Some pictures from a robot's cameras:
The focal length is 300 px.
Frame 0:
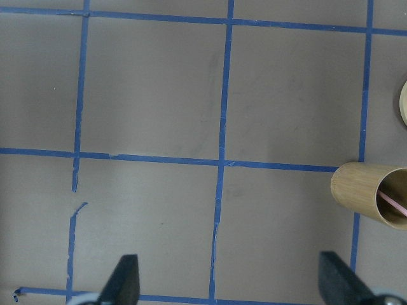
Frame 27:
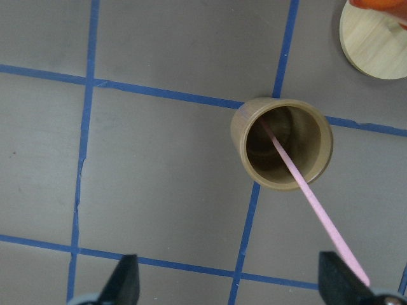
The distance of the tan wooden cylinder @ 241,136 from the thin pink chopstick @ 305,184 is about 0.070 meters.
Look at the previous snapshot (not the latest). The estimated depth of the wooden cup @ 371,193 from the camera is 0.380 meters.
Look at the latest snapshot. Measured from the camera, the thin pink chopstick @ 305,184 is 0.257 meters away.
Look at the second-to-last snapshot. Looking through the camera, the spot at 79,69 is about 0.497 meters away.
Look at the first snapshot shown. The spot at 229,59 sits 0.496 meters from the camera.
